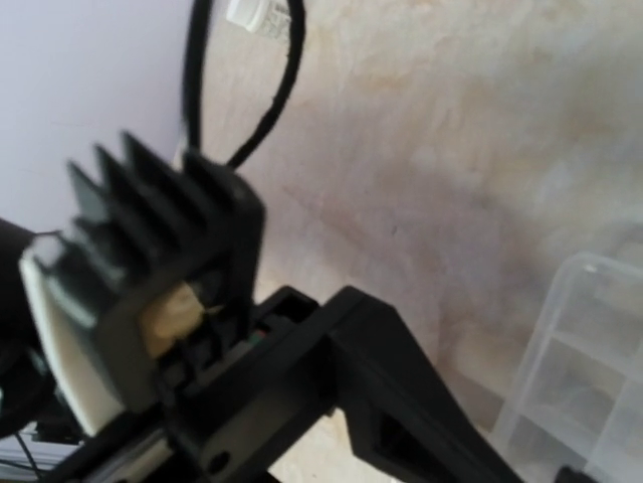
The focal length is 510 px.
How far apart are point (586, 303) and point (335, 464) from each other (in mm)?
154

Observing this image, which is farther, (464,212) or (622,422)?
(464,212)

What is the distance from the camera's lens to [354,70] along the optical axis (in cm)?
31.8

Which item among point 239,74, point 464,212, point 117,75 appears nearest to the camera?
point 464,212

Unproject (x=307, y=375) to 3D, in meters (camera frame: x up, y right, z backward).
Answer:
(-0.038, -0.002, -0.145)

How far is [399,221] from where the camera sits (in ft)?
0.809

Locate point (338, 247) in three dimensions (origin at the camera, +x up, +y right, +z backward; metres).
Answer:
(-0.003, 0.012, -0.291)

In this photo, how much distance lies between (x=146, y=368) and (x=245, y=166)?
37.7 cm

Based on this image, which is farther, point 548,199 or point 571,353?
point 548,199

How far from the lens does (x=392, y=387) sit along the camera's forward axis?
135 millimetres

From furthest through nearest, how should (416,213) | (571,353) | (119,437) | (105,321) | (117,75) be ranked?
(117,75), (416,213), (571,353), (119,437), (105,321)

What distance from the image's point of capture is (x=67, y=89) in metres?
0.686

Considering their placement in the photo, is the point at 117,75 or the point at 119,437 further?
the point at 117,75

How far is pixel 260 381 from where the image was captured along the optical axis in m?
0.132

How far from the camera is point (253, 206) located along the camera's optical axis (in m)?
0.079

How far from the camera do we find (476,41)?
223mm

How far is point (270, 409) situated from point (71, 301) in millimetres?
82

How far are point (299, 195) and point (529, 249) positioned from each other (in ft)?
0.635

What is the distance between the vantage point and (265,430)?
13.8 cm

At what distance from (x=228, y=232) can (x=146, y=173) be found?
0.017 metres

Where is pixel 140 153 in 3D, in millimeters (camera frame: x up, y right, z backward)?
(14, -28, -78)

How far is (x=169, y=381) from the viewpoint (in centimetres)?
10.2

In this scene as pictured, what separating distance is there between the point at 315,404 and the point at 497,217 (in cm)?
9.9
